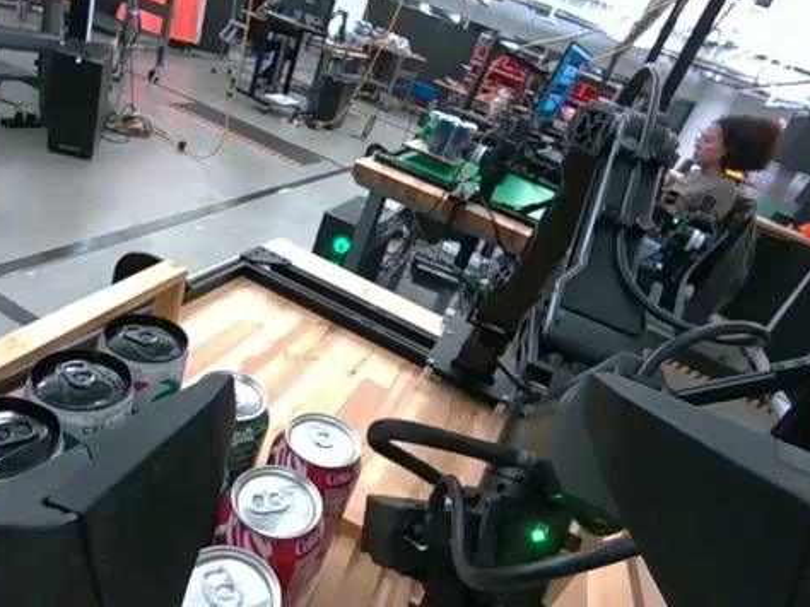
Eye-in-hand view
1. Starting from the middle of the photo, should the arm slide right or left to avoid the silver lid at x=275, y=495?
right
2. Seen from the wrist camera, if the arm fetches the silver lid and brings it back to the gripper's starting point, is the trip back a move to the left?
no
